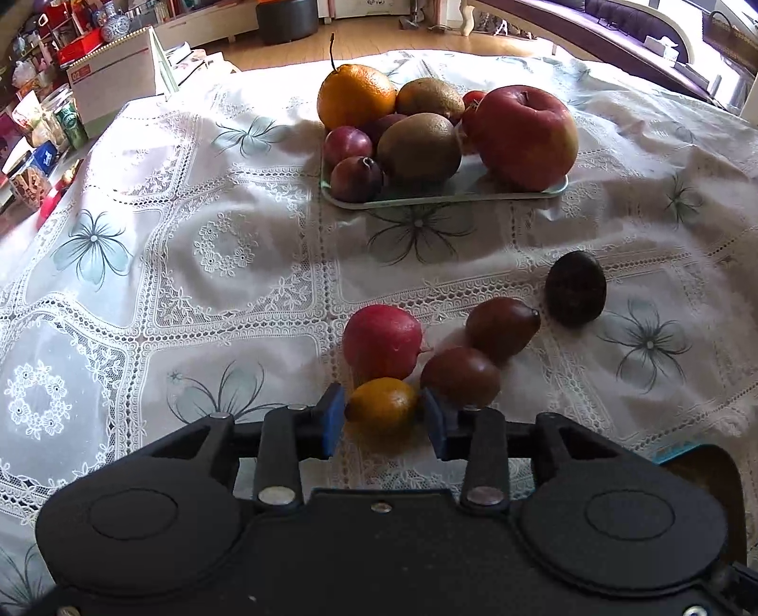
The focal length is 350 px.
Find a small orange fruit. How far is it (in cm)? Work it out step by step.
Pixel: (383, 405)
Edges: (371, 436), (390, 377)
Apparent size = sqrt((390 - 371)**2 + (436 - 377)**2) = 62 px
True size ~ 2.9 cm
Depth = focal length * true size / apparent size = 350 * 2.9 / 62 = 16.4 cm
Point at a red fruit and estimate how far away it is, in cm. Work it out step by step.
Pixel: (382, 342)
Edges: (342, 348), (422, 337)
Apparent size = sqrt((422 - 342)**2 + (348 - 337)**2) = 81 px
True size ~ 4.2 cm
Depth = focal length * true size / apparent size = 350 * 4.2 / 81 = 18.1 cm
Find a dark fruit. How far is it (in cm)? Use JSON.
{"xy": [574, 288], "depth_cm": 18.9}
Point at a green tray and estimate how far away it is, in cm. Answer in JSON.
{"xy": [441, 199], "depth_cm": 22.6}
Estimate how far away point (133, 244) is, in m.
0.231
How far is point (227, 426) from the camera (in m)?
0.086
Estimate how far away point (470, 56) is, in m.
0.450
